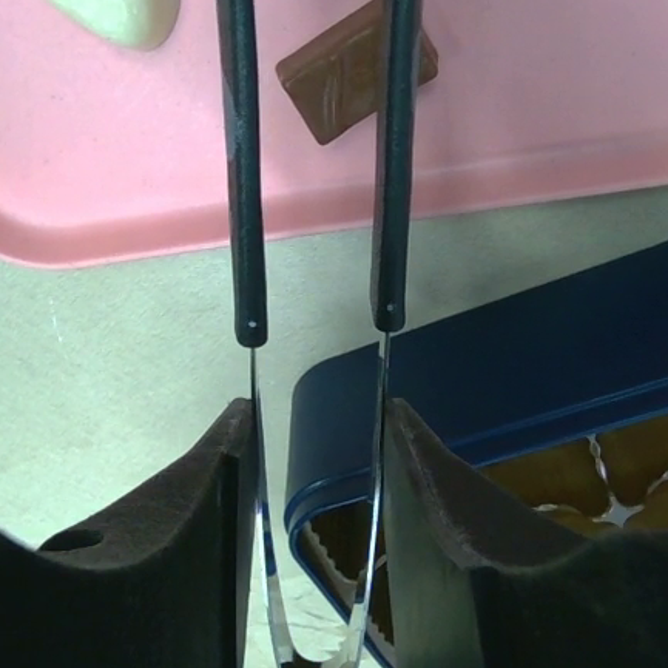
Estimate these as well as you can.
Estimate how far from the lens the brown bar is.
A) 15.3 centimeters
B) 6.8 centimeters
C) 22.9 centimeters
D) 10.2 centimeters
A
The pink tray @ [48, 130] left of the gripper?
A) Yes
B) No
A
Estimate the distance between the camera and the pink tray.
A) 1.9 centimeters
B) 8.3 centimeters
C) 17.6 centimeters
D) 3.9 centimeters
C
